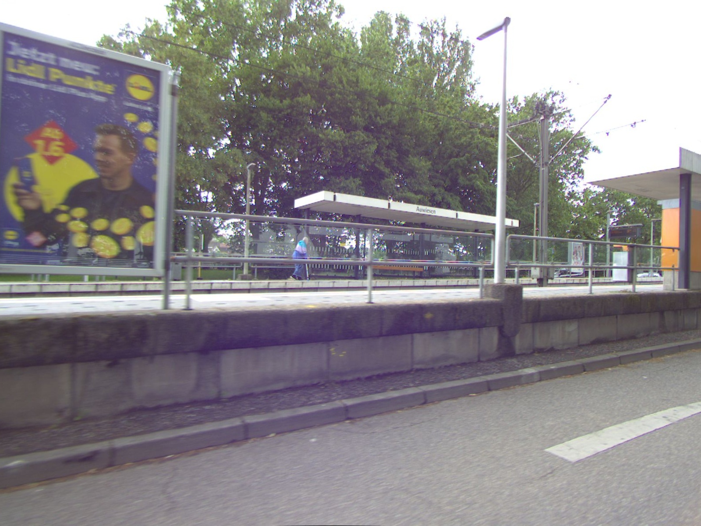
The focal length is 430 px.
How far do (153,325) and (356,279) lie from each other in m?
12.0

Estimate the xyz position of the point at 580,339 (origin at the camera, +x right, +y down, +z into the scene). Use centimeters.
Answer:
(382, 123, 733)

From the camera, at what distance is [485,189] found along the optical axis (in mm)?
33789

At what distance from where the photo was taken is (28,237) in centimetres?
332

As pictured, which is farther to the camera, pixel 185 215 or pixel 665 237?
pixel 665 237

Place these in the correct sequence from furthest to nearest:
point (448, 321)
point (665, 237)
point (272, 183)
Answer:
point (272, 183), point (665, 237), point (448, 321)

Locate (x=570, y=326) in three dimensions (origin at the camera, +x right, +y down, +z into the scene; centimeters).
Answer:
(359, 101, 721)

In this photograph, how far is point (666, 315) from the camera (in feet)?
29.9

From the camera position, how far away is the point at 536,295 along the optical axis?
21.6 ft

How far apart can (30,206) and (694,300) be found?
463 inches

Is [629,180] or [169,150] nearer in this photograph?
[169,150]

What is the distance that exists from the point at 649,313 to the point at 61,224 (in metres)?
9.82

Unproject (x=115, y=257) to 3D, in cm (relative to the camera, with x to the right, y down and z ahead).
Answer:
(-203, -5, 365)

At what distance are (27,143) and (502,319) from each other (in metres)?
5.68

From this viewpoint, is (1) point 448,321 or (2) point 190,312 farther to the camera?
(1) point 448,321

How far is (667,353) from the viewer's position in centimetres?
742

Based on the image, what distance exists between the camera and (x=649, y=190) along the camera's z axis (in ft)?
39.0

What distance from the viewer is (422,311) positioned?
5320 mm

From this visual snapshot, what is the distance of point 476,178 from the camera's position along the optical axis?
3180 centimetres

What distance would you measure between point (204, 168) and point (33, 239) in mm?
21571

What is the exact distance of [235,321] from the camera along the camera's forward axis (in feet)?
13.3

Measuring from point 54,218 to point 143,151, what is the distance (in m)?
0.91

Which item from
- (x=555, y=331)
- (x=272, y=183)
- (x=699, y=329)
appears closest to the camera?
(x=555, y=331)
